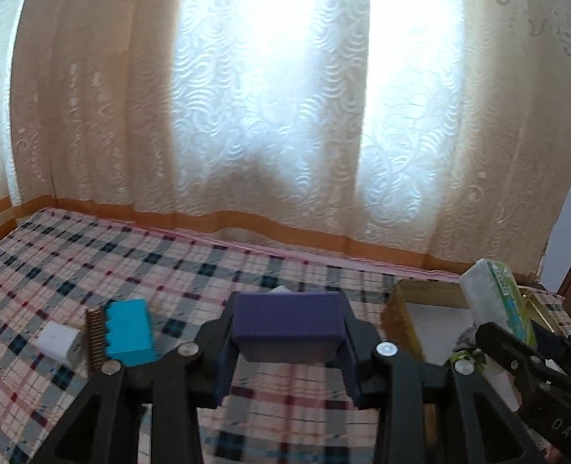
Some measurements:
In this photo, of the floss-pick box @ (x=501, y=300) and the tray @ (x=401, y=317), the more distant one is the tray.
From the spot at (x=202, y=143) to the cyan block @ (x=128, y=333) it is 10.3 inches.
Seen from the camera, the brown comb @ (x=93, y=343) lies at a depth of 7.3 inches.
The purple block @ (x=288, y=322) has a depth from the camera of 3.3 inches.
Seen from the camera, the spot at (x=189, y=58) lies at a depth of 10.7 inches.
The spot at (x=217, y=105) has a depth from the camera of 12.8 inches.
